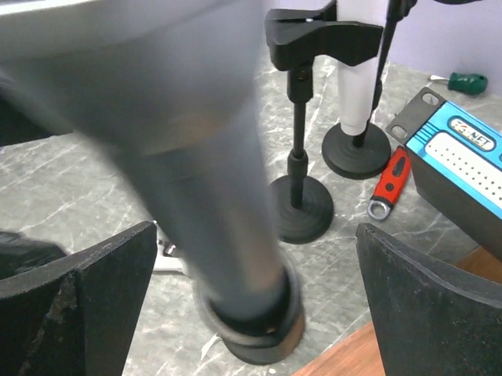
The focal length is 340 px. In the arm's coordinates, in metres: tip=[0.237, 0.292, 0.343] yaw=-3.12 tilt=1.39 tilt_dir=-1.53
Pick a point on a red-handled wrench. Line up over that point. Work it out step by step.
Red-handled wrench: pixel (391, 183)
Spot straight below the gripper: (284, 329)
Offset right in the picture ≈ 0.165 m
Offset up in the picture ≈ 0.200 m
Picture right, in the arm's axes = (cos(yaw), sin(yaw)) = (cos(-3.12), sin(-3.12)) = (-1.000, -0.022)
Picture up, in the arm's axes = (-sin(yaw), cos(yaw)) = (0.022, -1.000)
Move = offset right · picture right + offset up · picture up = 0.165 · (-1.000, -0.022) + 0.200 · (0.022, -1.000) = (-0.161, -0.204) m
Target = tip + move = (0.237, 0.292) + (-0.161, -0.204) = (0.076, 0.088) m
Length of the move = √((-0.161)² + (-0.204)²) = 0.260 m
Lined up before the move (within 0.02 m)? 0.260 ≥ 0.02, so no
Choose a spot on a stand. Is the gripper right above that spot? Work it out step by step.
Stand: pixel (306, 209)
Spot straight below the gripper: (284, 329)
Offset right in the picture ≈ 0.035 m
Offset up in the picture ≈ 0.159 m
Picture right, in the arm's axes = (cos(yaw), sin(yaw)) = (cos(-3.12), sin(-3.12)) = (-1.000, -0.022)
Picture up, in the arm's axes = (-sin(yaw), cos(yaw)) = (0.022, -1.000)
Move = offset right · picture right + offset up · picture up = 0.035 · (-1.000, -0.022) + 0.159 · (0.022, -1.000) = (-0.032, -0.160) m
Target = tip + move = (0.237, 0.292) + (-0.032, -0.160) = (0.205, 0.132) m
Length of the move = √((-0.032)² + (-0.160)²) = 0.163 m
Lined up (within 0.02 m)? 0.163 ≥ 0.02, so no
